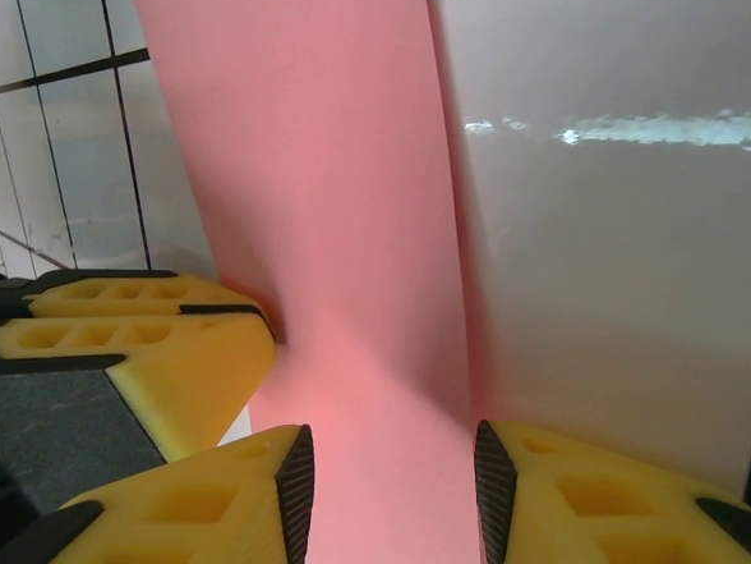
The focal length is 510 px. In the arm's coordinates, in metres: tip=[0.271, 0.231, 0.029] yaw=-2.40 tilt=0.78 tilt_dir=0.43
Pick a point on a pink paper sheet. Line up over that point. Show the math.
Pink paper sheet: at (295, 62)
Where the gripper would land: (454, 409)
Offset right in the picture ≈ -0.042 m
Offset up in the picture ≈ 0.074 m
Picture right, in the arm's axes = (cos(yaw), sin(yaw)) = (cos(-2.40), sin(-2.40)) = (-0.737, -0.675)
Picture up, in the arm's axes = (-sin(yaw), cos(yaw)) = (0.675, -0.737)
Move = offset right × picture right + offset up × picture up = -0.042 × (-0.737, -0.675) + 0.074 × (0.675, -0.737) = (0.081, -0.026) m
Goal = tip + move = (0.271, 0.231) + (0.081, -0.026) = (0.352, 0.205) m
Distance to move = √(0.081² + (-0.026)²) = 0.085 m
Lined up to begin with (within 0.02 m)? 0.085 ≥ 0.02, so no
